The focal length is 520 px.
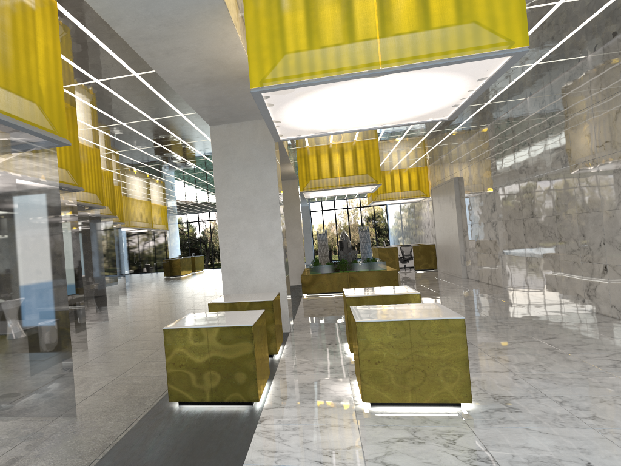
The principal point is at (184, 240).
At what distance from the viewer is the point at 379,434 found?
19.1ft

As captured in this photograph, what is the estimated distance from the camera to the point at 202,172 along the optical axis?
25.0 m

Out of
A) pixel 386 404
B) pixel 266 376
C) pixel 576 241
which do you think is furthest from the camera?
pixel 576 241

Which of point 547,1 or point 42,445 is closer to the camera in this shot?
point 42,445

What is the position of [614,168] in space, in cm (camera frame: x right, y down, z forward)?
(917, -153, 1103)

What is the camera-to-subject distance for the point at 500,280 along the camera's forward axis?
1882 centimetres

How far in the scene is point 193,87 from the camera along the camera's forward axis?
10059 millimetres

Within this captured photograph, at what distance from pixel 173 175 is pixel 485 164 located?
525 inches

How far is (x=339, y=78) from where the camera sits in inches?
243

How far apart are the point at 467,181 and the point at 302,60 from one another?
18.9 meters

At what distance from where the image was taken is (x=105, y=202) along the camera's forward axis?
2192 centimetres

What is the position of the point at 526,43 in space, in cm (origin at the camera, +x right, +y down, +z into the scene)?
(374, -215, 566)

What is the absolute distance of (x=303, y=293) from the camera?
21.7 meters

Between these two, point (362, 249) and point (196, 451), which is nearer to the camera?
point (196, 451)

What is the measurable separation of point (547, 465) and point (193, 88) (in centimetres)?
801

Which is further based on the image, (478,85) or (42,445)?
(478,85)

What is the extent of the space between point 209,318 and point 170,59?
4.24m

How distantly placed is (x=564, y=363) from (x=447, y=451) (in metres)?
4.45

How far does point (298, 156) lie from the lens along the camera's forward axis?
2049 cm

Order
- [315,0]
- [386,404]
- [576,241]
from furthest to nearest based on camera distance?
[576,241]
[386,404]
[315,0]

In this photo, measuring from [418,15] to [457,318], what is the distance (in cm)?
363

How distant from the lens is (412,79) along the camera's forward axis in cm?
647

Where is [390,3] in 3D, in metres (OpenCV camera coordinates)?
(2.40, -2.76, 6.01)
